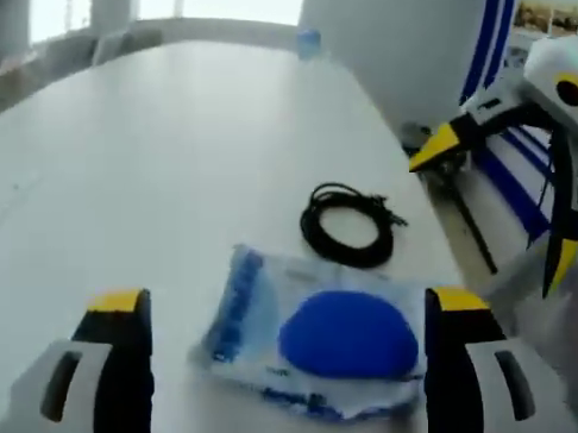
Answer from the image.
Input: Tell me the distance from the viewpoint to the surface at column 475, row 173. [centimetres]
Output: Somewhere near 152.8 centimetres.
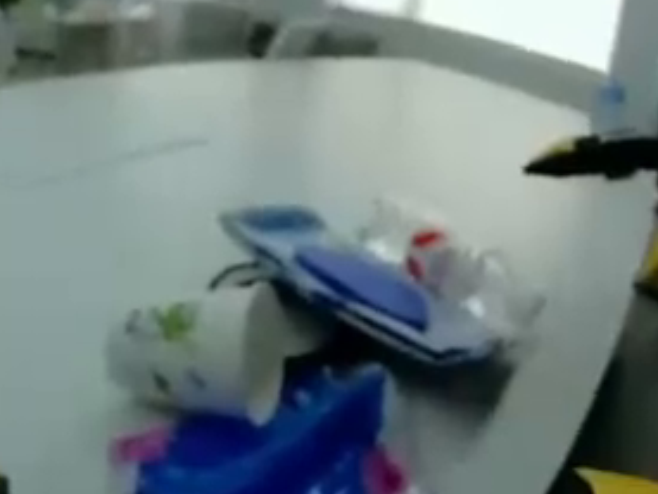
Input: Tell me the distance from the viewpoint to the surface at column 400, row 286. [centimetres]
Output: Somewhere near 35.7 centimetres.
